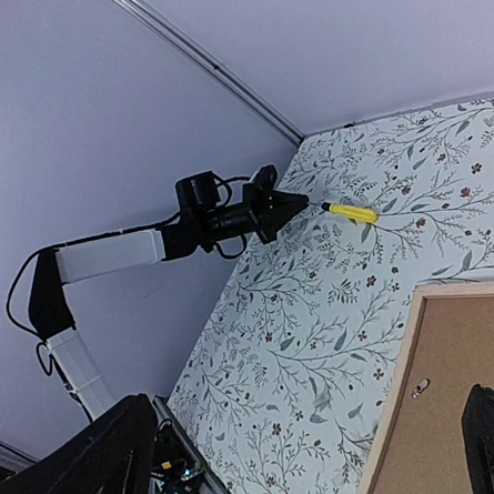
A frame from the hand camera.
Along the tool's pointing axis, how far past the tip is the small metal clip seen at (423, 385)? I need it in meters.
0.189

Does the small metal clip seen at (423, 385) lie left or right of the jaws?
right

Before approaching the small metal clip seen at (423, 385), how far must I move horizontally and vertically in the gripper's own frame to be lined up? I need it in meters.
right: 0.125; down: 0.214

